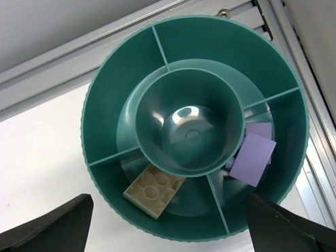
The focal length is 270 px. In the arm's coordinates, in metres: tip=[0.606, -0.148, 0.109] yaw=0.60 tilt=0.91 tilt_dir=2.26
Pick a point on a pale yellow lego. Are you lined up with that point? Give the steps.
Pale yellow lego: at (155, 190)
Going straight down, the gripper lands at: (178, 192)
Gap right in the picture ≈ -0.016 m
Gap up in the picture ≈ 0.001 m
Picture right, in the arm's axes = (cos(yaw), sin(yaw)) = (cos(0.60), sin(0.60)) = (0.825, 0.565)
Picture up, in the arm's axes = (-sin(yaw), cos(yaw)) = (-0.565, 0.825)
Move = gap right × picture right + gap up × picture up = -0.016 × (0.825, 0.565) + 0.001 × (-0.565, 0.825) = (-0.014, -0.008) m
New position = tip + move = (0.606, -0.148) + (-0.014, -0.008) = (0.592, -0.156) m
Distance to move = √((-0.014)² + (-0.008)²) = 0.016 m
Lined up (within 0.02 m)? 0.016 < 0.02, so yes
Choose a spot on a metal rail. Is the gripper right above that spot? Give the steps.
Metal rail: at (32, 70)
Going straight down, the gripper lands at: (178, 192)
Gap right in the picture ≈ -0.173 m
Gap up in the picture ≈ 0.134 m
Picture right, in the arm's axes = (cos(yaw), sin(yaw)) = (cos(0.60), sin(0.60)) = (0.825, 0.565)
Picture up, in the arm's axes = (-sin(yaw), cos(yaw)) = (-0.565, 0.825)
Move = gap right × picture right + gap up × picture up = -0.173 × (0.825, 0.565) + 0.134 × (-0.565, 0.825) = (-0.218, 0.013) m
New position = tip + move = (0.606, -0.148) + (-0.218, 0.013) = (0.388, -0.135) m
Distance to move = √((-0.218)² + 0.013²) = 0.218 m
Lined up (within 0.02 m)? 0.218 ≥ 0.02, so no
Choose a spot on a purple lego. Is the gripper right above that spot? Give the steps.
Purple lego: at (254, 158)
Going straight down, the gripper lands at: (178, 192)
Gap right in the picture ≈ 0.054 m
Gap up in the picture ≈ 0.025 m
Picture right, in the arm's axes = (cos(yaw), sin(yaw)) = (cos(0.60), sin(0.60)) = (0.825, 0.565)
Picture up, in the arm's axes = (-sin(yaw), cos(yaw)) = (-0.565, 0.825)
Move = gap right × picture right + gap up × picture up = 0.054 × (0.825, 0.565) + 0.025 × (-0.565, 0.825) = (0.030, 0.051) m
New position = tip + move = (0.606, -0.148) + (0.030, 0.051) = (0.636, -0.097) m
Distance to move = √(0.030² + 0.051²) = 0.059 m
Lined up (within 0.02 m)? 0.059 ≥ 0.02, so no
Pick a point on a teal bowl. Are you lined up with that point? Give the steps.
Teal bowl: at (97, 97)
Going straight down, the gripper lands at: (178, 192)
Gap right in the picture ≈ -0.054 m
Gap up in the picture ≈ 0.068 m
Picture right, in the arm's axes = (cos(yaw), sin(yaw)) = (cos(0.60), sin(0.60)) = (0.825, 0.565)
Picture up, in the arm's axes = (-sin(yaw), cos(yaw)) = (-0.565, 0.825)
Move = gap right × picture right + gap up × picture up = -0.054 × (0.825, 0.565) + 0.068 × (-0.565, 0.825) = (-0.083, 0.026) m
New position = tip + move = (0.606, -0.148) + (-0.083, 0.026) = (0.523, -0.122) m
Distance to move = √((-0.083)² + 0.026²) = 0.087 m
Lined up (within 0.02 m)? 0.087 ≥ 0.02, so no
